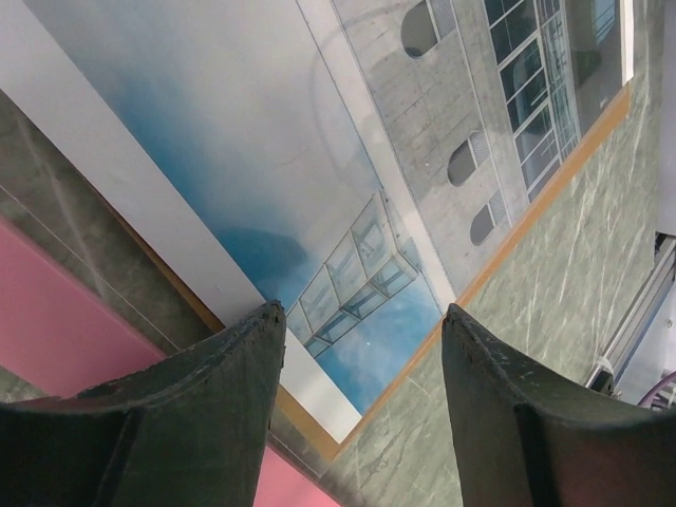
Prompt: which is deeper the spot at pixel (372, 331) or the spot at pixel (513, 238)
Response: The spot at pixel (513, 238)

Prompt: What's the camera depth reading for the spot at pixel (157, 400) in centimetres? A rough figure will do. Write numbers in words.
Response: Seven centimetres

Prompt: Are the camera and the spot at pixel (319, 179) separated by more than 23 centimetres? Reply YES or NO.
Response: NO

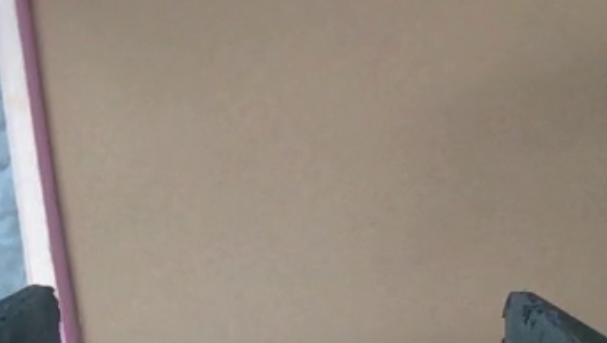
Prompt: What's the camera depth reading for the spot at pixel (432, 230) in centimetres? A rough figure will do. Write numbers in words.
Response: Thirty-one centimetres

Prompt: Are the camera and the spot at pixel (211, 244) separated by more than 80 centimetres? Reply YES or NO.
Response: NO

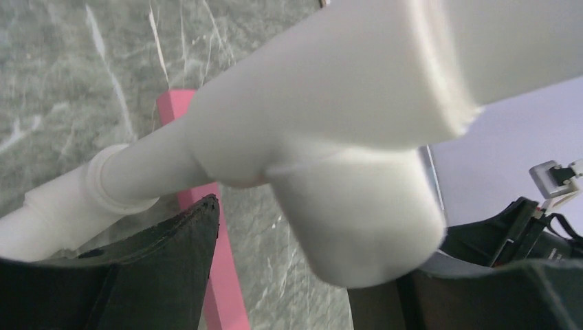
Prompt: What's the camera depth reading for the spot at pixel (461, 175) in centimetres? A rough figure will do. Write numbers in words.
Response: Sixty-nine centimetres

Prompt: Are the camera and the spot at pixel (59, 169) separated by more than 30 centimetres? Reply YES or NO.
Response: NO

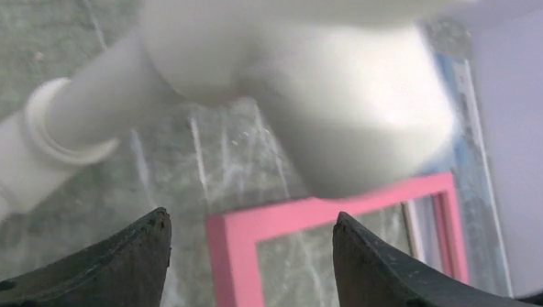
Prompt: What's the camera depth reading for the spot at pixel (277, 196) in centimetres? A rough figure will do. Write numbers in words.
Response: Twenty-nine centimetres

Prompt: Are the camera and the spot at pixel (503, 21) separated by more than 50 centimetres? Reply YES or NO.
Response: YES

